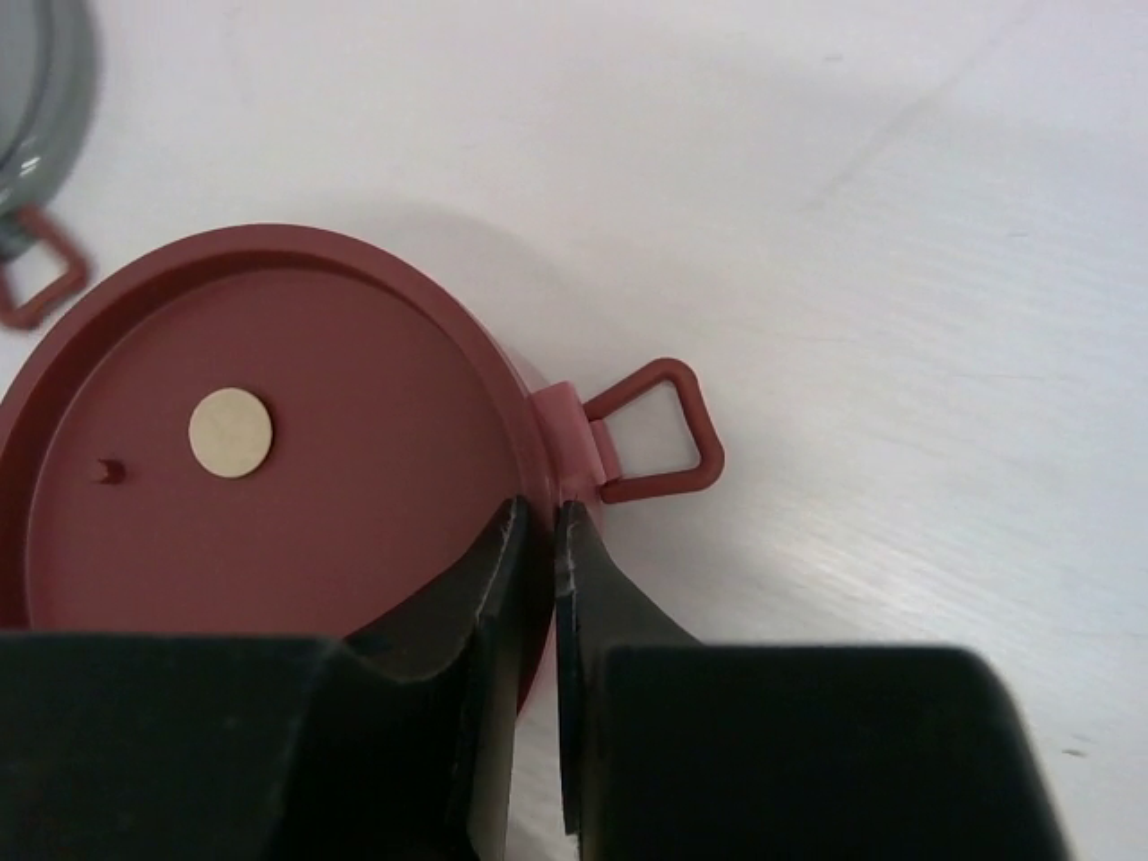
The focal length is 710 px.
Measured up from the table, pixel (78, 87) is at 0.0 cm.
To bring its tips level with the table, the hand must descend 6.2 cm.
